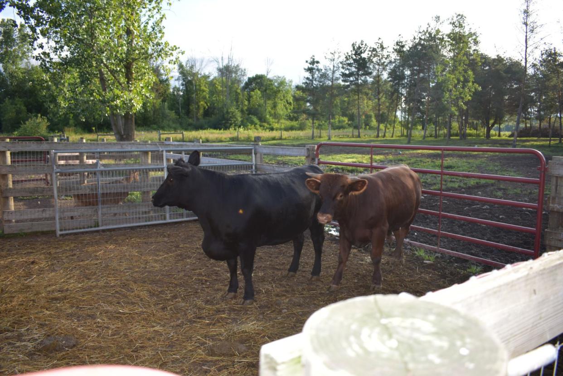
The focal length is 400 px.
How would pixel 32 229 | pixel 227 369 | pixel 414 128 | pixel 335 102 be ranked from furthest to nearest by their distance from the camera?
pixel 414 128, pixel 335 102, pixel 32 229, pixel 227 369

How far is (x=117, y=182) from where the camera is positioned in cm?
796

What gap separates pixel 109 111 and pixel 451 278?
37.7 ft

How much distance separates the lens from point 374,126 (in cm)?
7381

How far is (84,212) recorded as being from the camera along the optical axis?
24.4 feet

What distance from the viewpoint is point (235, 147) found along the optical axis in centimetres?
851

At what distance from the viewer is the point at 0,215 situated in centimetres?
734

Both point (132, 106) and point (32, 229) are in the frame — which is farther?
point (132, 106)

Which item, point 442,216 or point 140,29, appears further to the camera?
point 140,29

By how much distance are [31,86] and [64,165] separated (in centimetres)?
4488

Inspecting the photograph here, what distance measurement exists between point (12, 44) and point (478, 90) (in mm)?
57059

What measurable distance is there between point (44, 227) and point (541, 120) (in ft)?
166

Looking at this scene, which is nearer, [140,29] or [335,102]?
[140,29]

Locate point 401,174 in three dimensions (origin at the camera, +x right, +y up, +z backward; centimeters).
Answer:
(165, 19, -544)

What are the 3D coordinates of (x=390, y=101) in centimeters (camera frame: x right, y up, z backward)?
(1579, 1263, -5778)

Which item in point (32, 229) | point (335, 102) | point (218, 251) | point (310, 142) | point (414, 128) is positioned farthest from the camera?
point (414, 128)

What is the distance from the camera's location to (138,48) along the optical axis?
12.6m

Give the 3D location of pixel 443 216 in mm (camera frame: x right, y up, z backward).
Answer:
(2309, -405, -5676)

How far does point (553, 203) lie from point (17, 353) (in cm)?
555

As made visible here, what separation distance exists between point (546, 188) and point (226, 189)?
35.0 ft

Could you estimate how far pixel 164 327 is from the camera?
12.8ft

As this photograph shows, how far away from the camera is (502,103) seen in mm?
47781

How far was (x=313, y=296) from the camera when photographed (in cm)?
466
